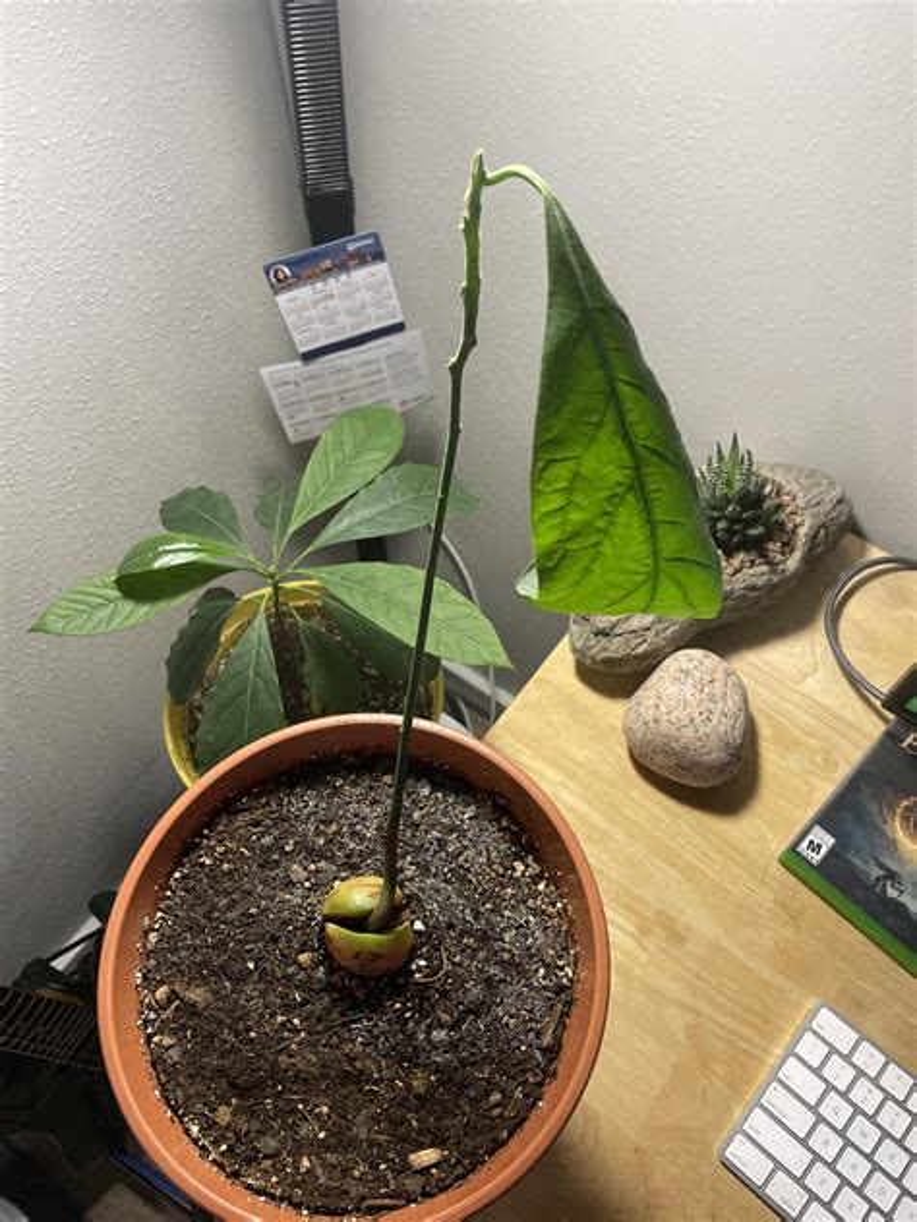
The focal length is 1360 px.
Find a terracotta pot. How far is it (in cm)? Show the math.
Position in the image: (169, 853)
Edge pixels: (103, 1031), (594, 884)
Span in pixels = √((594 − 103)² + (1031 − 884)²) = 513 px
Actual span ≈ 27.0 cm
Depth = focal length × actual span ÷ span in pixels = 1360 × 27.0 ÷ 513 = 71.6 cm
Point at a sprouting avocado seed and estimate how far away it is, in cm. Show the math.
Position in the image: (354, 932)
Edge pixels: (341, 882), (387, 971)
Span in pixels = √((387 − 341)² + (971 − 882)²) = 100 px
Actual span ≈ 5.2 cm
Depth = focal length × actual span ÷ span in pixels = 1360 × 5.2 ÷ 100 = 70.7 cm
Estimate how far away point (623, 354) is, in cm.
46.9
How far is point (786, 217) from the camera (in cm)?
79.0
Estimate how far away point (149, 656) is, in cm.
105.4
